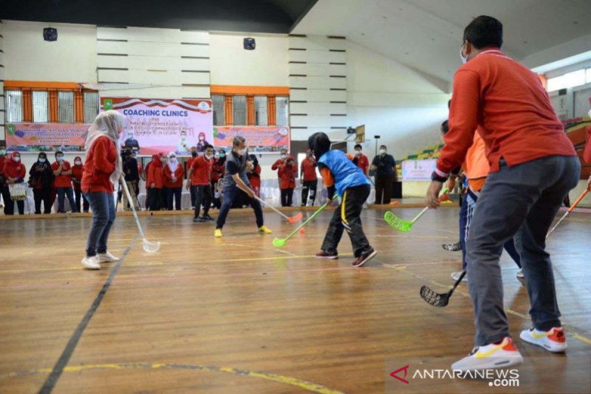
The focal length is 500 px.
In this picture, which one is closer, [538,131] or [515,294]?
[538,131]

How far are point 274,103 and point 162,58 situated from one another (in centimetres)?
507

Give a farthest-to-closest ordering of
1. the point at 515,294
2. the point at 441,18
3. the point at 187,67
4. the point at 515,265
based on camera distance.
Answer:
the point at 187,67 > the point at 441,18 > the point at 515,265 > the point at 515,294

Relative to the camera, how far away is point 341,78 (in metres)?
22.9

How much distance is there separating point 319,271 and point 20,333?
2.63 m

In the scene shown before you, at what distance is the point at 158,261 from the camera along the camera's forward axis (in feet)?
18.3

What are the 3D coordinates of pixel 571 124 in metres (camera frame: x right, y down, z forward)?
(9.61, -2.53, 17.39)

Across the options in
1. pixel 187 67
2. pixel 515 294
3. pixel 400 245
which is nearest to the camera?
pixel 515 294

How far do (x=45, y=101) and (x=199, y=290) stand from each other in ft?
61.5

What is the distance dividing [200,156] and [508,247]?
762 centimetres

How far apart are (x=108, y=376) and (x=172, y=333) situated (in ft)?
2.15

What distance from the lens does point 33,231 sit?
958 cm

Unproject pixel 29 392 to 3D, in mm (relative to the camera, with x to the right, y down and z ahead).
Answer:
(-1082, 797, 2029)

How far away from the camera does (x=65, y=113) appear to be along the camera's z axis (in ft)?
65.4

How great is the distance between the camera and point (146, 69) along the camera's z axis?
68.0 ft

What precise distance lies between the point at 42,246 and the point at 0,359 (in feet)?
17.4

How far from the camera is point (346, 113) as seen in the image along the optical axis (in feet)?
75.4

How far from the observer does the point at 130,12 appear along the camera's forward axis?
67.6ft

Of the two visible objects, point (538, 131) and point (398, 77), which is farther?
point (398, 77)

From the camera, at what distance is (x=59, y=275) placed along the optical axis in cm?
483

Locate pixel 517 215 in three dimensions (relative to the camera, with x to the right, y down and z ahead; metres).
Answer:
(0.98, 0.08, 2.19)

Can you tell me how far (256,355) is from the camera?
96.7 inches

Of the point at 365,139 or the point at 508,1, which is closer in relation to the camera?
the point at 508,1
